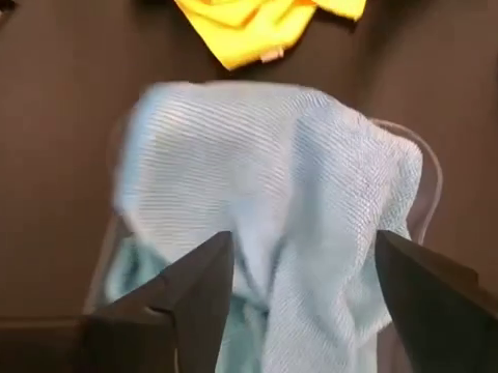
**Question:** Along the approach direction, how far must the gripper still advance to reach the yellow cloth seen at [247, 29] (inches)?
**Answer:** 9.4 inches

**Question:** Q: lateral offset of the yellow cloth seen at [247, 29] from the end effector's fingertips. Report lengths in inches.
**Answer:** left 1.3 inches

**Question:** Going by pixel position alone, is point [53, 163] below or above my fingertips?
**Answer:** above

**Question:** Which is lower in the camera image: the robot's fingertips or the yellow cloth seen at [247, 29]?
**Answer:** the robot's fingertips

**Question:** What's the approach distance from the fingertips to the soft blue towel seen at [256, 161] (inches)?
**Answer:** 2.1 inches

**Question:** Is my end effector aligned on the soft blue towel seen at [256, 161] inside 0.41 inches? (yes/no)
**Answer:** no

